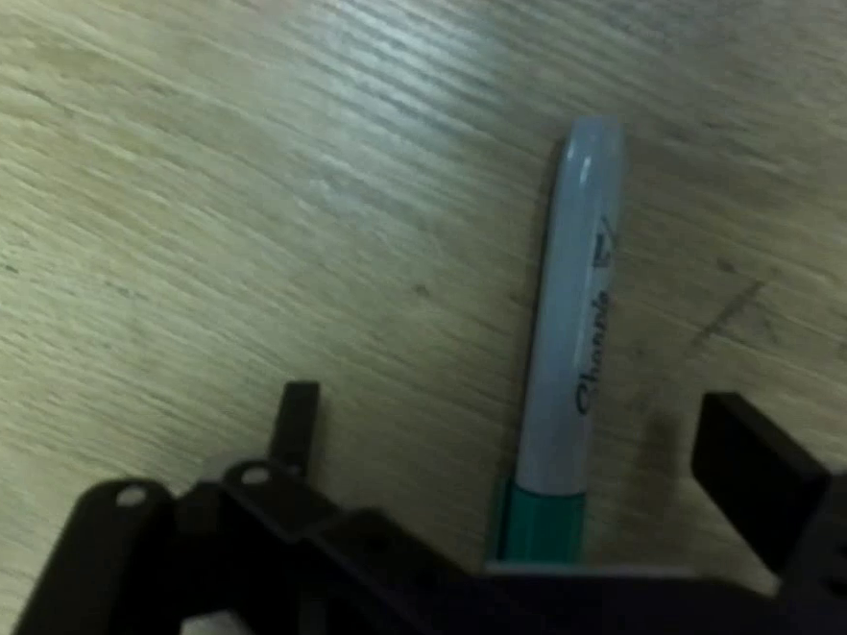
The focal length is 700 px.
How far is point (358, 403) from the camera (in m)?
0.183
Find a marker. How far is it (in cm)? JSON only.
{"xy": [569, 327], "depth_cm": 16.3}
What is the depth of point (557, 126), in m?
0.171
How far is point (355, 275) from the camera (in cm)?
17.9
